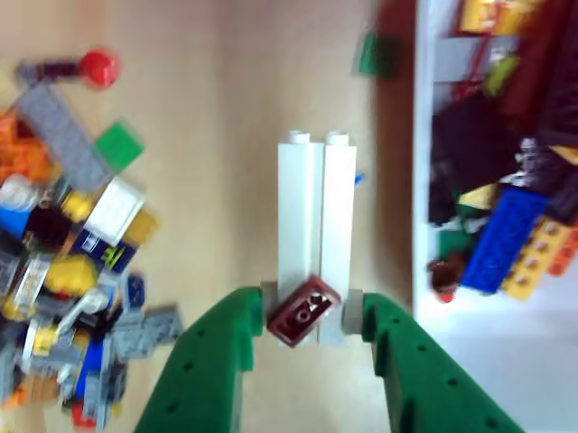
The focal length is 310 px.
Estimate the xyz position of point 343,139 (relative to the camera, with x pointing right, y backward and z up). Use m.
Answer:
(0.020, -0.110, 0.029)

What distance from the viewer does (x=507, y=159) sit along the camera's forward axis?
14.5 centimetres

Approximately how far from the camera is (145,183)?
187 millimetres

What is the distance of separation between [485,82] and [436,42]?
3.2cm

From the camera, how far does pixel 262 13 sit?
160 millimetres

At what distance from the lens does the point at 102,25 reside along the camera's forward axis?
6.58 inches

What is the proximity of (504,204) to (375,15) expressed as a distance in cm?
11.3

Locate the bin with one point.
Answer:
(422, 181)

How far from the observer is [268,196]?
0.600 feet

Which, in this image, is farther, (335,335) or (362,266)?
(362,266)

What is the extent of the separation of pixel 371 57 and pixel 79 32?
15.6cm

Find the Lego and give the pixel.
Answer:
[302, 311]

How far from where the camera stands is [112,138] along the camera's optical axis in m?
0.176

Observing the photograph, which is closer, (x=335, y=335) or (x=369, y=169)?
(x=335, y=335)

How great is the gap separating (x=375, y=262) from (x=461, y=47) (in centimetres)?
12.3

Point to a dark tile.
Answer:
(102,249)

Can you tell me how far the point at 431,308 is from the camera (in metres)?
0.197

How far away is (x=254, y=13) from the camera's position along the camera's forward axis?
6.32 inches

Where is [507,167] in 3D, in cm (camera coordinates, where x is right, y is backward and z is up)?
(10.2, -14.5, 2.5)
